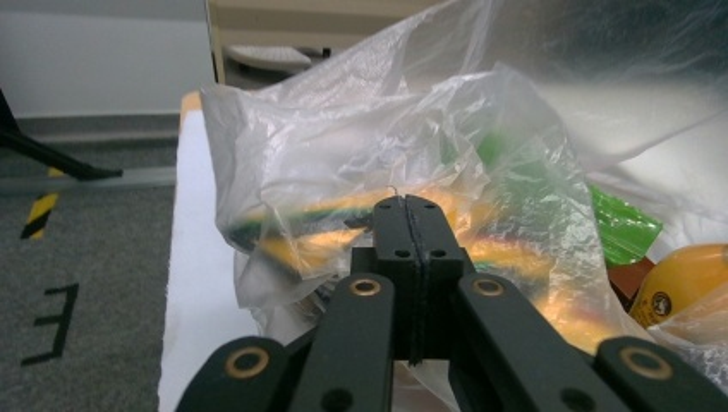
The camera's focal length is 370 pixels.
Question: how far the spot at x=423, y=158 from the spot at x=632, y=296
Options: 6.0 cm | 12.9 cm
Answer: 12.9 cm

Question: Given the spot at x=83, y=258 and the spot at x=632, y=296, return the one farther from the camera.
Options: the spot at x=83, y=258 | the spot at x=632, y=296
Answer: the spot at x=83, y=258

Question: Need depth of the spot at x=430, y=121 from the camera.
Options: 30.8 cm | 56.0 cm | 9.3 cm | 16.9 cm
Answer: 16.9 cm

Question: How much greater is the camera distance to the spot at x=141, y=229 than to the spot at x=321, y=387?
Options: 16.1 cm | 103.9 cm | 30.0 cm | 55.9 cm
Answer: 103.9 cm

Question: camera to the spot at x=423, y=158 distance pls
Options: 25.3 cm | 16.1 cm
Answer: 16.1 cm

